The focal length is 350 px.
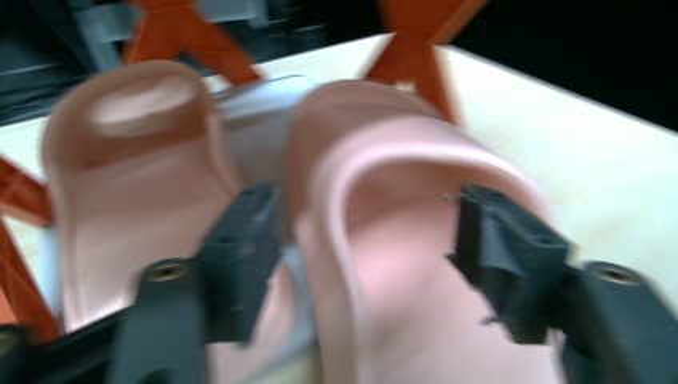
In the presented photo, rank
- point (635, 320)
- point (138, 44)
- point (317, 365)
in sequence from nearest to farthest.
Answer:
1. point (635, 320)
2. point (317, 365)
3. point (138, 44)

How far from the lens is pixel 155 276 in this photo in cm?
6.5

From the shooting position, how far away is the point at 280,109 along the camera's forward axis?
0.310 m

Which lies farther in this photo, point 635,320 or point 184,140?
point 184,140

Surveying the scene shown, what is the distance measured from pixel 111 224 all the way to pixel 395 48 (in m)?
0.199

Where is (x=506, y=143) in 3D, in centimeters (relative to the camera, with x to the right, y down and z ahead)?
(13.9, -4.1, 28.8)

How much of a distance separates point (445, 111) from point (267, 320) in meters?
0.169

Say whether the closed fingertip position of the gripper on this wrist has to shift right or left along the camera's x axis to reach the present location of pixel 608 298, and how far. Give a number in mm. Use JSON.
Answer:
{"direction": "right", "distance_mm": 37}

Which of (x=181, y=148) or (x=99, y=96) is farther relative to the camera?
(x=181, y=148)

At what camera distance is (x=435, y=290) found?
17.9cm

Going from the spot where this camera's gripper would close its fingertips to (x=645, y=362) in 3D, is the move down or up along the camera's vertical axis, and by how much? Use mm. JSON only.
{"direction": "down", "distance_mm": 16}

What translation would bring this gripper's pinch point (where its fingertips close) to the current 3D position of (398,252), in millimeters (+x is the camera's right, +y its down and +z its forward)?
(23, 25, 75)

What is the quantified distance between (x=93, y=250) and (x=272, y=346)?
93 mm

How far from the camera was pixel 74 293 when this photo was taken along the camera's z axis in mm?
137

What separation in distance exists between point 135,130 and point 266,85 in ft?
0.541

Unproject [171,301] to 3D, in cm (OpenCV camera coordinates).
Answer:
(-2.9, 1.9, 5.9)

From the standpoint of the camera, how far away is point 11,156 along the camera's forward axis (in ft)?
0.902

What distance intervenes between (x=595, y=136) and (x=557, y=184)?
0.088m

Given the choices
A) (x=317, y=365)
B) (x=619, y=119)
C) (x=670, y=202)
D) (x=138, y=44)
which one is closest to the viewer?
(x=317, y=365)

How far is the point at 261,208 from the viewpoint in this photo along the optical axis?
8.8cm

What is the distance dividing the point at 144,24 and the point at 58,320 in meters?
0.223

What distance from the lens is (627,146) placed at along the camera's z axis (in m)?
0.284

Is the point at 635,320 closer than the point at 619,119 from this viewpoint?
Yes

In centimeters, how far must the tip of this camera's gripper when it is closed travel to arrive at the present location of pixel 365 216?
7.8

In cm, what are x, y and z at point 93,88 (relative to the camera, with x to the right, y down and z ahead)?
(-12.6, -5.3, 17.7)

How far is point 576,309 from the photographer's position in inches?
2.55

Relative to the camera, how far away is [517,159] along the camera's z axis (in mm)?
272
